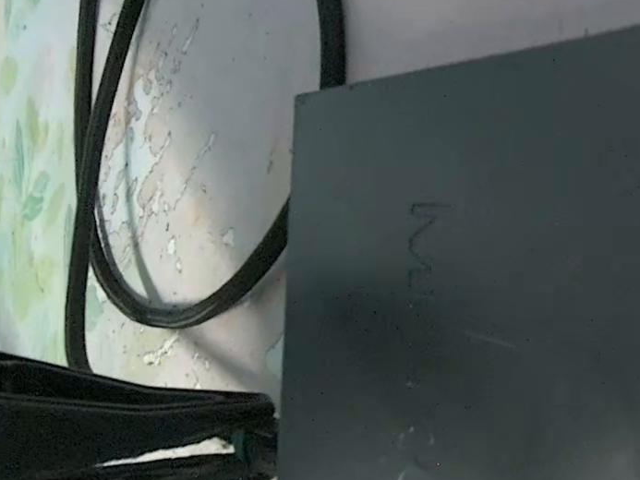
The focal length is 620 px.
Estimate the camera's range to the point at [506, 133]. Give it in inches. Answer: 3.9 inches
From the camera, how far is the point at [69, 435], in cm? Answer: 16.4 centimeters
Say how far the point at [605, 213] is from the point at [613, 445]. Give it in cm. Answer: 3.1 centimeters
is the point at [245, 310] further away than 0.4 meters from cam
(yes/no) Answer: no
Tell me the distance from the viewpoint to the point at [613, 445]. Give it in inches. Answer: 3.1 inches
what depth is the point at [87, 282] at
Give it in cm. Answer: 36.9 centimeters
